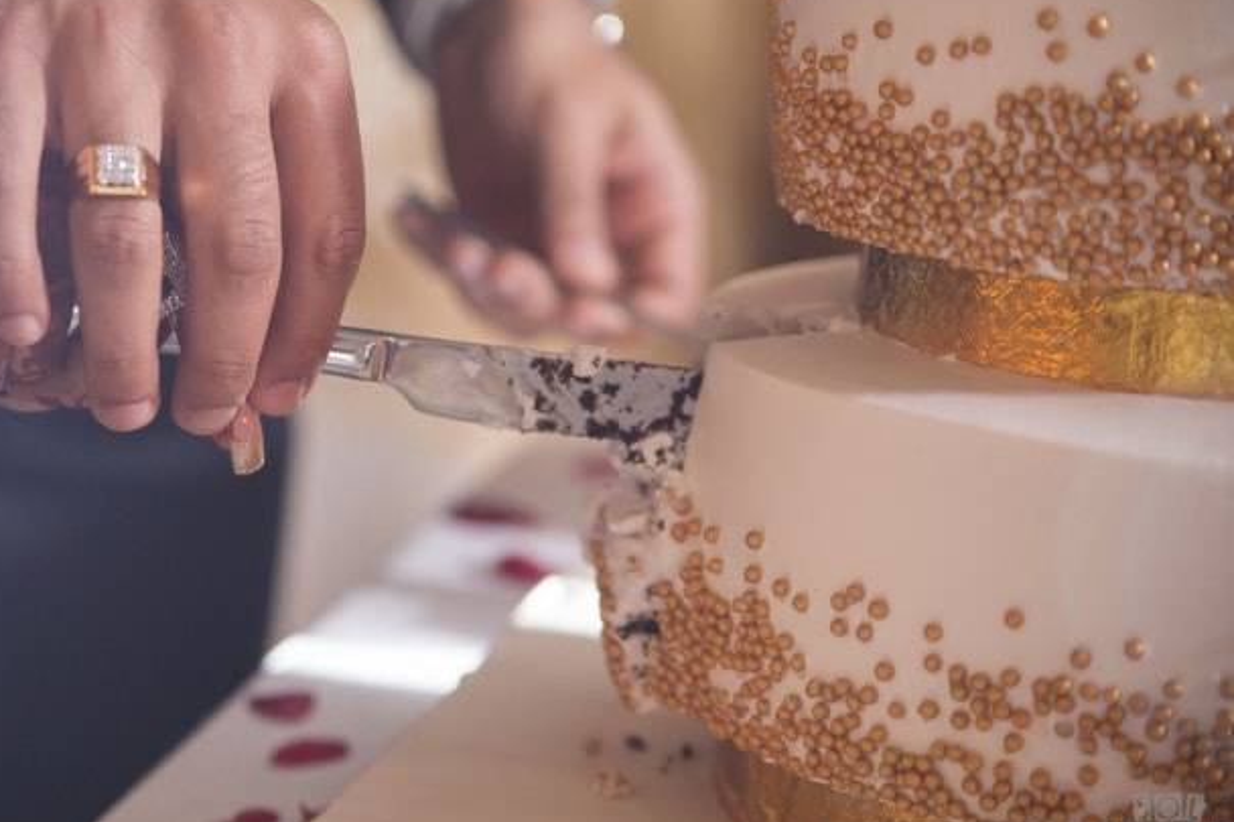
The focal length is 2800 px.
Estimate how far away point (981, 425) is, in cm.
73.9
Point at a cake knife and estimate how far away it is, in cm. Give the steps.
Location: (508, 380)
Endpoints: (76, 313), (691, 423)
Apparent size = sqrt((691 - 76)^2 + (423 - 313)^2) = 625 px
Actual size: about 18.4 cm
Depth = focal length * actual size / apparent size = 2800 * 18.4 / 625 = 82.4 cm
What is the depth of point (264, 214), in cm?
74.7
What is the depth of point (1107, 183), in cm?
72.9
